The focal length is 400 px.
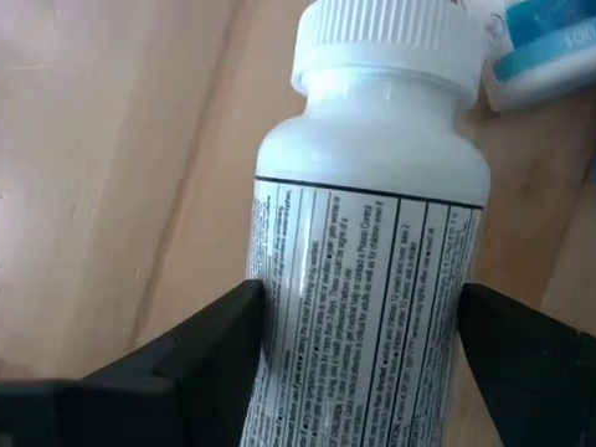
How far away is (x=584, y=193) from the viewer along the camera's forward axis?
105 mm

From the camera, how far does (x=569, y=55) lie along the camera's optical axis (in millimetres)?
98

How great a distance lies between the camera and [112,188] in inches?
5.93

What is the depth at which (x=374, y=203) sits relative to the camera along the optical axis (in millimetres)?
83

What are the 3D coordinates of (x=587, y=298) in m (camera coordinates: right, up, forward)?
(0.082, -0.021, 0.107)

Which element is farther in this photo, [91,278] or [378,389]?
[91,278]

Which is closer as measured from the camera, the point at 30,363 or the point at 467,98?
the point at 467,98

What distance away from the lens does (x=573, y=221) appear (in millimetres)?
106

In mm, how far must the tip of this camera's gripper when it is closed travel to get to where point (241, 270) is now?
48

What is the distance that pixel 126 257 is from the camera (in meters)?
0.154

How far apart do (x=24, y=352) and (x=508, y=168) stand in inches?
7.95

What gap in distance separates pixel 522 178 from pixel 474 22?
45mm

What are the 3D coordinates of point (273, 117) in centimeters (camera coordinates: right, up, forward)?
(-0.7, 3.3, 12.7)

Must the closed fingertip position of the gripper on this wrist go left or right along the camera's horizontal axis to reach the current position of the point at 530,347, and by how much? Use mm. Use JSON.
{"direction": "right", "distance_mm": 25}

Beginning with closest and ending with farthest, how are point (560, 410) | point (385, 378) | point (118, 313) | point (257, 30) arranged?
point (560, 410)
point (385, 378)
point (257, 30)
point (118, 313)

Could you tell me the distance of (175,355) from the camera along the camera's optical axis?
66 mm

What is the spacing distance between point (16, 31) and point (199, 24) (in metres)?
0.074

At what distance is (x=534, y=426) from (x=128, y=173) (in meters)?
0.141

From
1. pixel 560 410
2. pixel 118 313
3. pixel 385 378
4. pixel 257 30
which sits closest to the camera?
pixel 560 410

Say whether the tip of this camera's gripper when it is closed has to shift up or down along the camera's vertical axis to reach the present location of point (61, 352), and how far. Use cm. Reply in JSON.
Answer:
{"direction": "down", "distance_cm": 3.3}

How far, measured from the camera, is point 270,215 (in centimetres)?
9.5

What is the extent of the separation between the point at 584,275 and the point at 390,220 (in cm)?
6.7

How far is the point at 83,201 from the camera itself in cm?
15.6

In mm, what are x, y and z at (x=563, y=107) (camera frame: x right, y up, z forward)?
(73, 32, 106)

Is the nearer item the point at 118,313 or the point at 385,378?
the point at 385,378

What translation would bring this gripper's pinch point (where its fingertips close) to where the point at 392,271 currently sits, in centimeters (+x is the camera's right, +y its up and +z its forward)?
(0.3, 1.0, -2.4)
